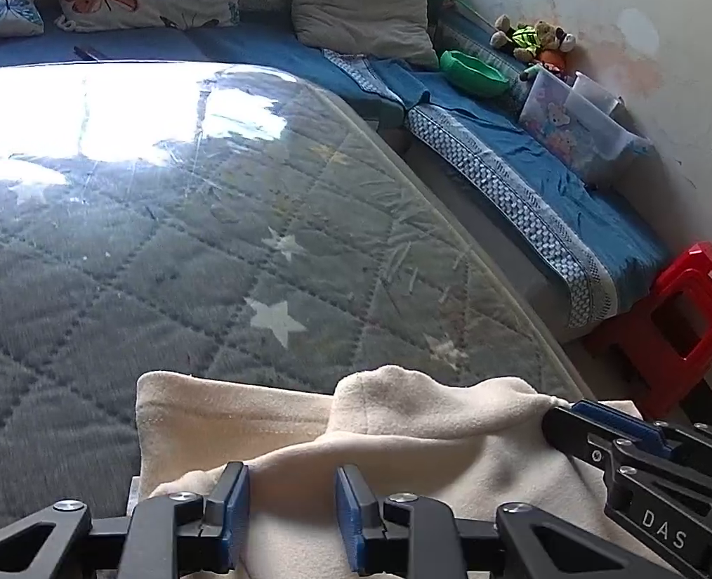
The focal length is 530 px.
Prompt: I'm trying to tell which is farther from the camera, the cream garment at (431,446) or the spot at (154,19).
Response: the spot at (154,19)

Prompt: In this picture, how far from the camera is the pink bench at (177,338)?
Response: not in the image

Prompt: How much distance separates the camera from the spot at (271,416)?
Response: 0.171 meters

Prompt: Compare the spot at (532,23) with the spot at (10,306): which one is closer to the camera?
Response: the spot at (10,306)

